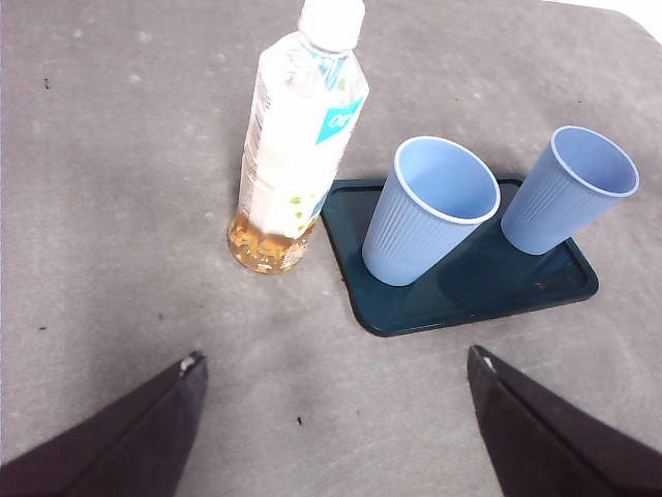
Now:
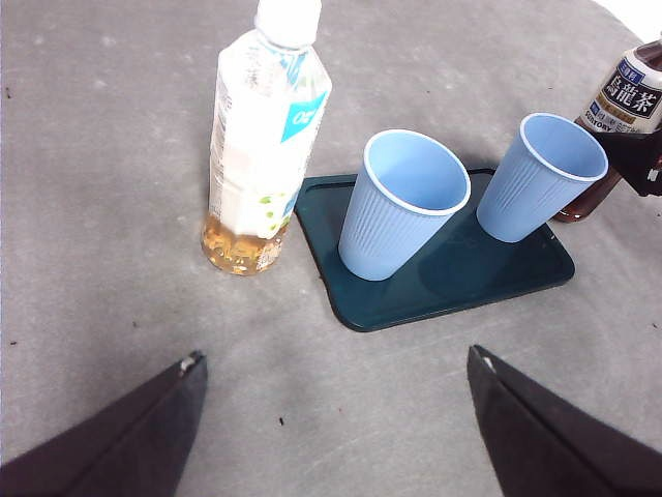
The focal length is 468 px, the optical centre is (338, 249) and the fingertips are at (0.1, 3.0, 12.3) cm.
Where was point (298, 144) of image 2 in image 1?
[332, 146]
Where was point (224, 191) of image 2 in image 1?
[256, 189]
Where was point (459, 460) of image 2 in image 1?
[475, 470]
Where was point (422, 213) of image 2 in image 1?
[450, 221]
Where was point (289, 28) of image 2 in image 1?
[332, 31]
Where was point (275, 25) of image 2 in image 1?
[319, 28]
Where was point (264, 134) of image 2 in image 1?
[300, 135]
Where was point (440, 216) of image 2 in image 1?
[467, 225]
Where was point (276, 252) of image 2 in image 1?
[301, 252]
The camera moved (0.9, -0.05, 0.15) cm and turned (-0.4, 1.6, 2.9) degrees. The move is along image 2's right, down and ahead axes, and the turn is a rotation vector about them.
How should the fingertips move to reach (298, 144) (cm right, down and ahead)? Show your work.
In image 1: (332, 146)
Lens distortion: small
Without the rotation = (332, 146) rotated by (0.4, -1.6, -2.9) degrees = (314, 143)
Disparity in x = 314 − 298 = 16 px
Pixels from centre = 314 − 338 = -24 px
Depth = (focal length × move right − pixels from centre × move ahead) ÷ disparity = (468 × 0.9 − (-24) × 0.15) ÷ 16 = (421.2 − (-3.6)) ÷ 16 = 424.8 ÷ 16 = 26.6 cm
Right of the camera = (x − centre x) × depth ÷ focal length = (298 − 338) × 26.6 ÷ 468 = -2.3 cm
Down from the camera = (y − centre y) × depth ÷ focal length = (144 − 249) × 26.6 ÷ 468 = -6.0 cm
From the fingertips = (right, down, depth) − fingertips = (-2.3, -6.0, 26.6) − (0.1, 3.0, 12.3) = (-2.4, -9.0, 14.3) cm
Would closing now pinch that exact spot? no
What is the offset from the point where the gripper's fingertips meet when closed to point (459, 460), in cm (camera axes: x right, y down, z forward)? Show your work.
In image 1: (475, 470)
Lens distortion: small
Without the rotation = (475, 470) rotated by (0.4, -1.6, -2.9) degrees = (471, 457)
Disparity in x = 471 − 459 = 12 px
Pixels from centre = 471 − 338 = 133 px
Depth = (focal length × move right − pixels from centre × move ahead) ÷ disparity = (468 × 0.9 − 133 × 0.15) ÷ 12 = (421.2 − 19.95) ÷ 12 = 401.25 ÷ 12 = 33.4 cm
Right of the camera ≈ 8.6 cm
Down from the camera ≈ 14.9 cm
From the fingertips = (right, down, depth) − fingertips = (8.6, 14.9, 33.4) − (0.1, 3.0, 12.3) = (8.5, 11.9, 21.1) cm
Would closing now pinch that exact spot? no
